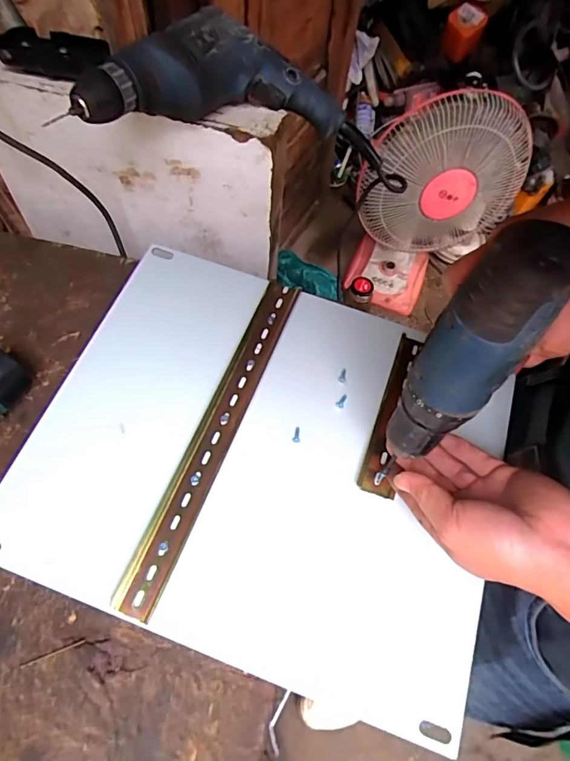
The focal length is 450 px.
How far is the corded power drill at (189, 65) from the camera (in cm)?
44.0
